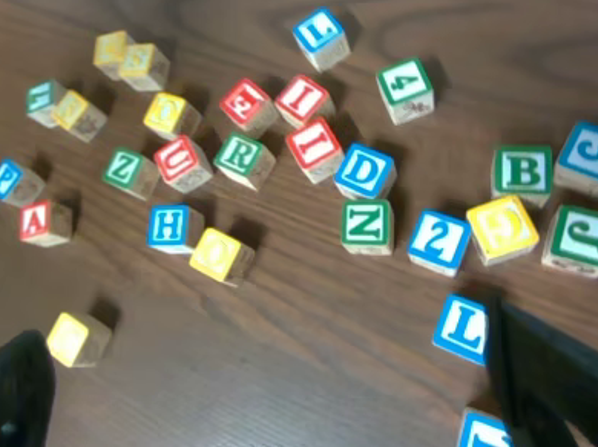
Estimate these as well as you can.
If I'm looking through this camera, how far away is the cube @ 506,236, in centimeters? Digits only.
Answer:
28.2
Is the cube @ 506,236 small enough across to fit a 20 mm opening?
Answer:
No.
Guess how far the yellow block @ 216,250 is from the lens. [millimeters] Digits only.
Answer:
343
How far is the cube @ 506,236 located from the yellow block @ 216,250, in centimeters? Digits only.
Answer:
18.0
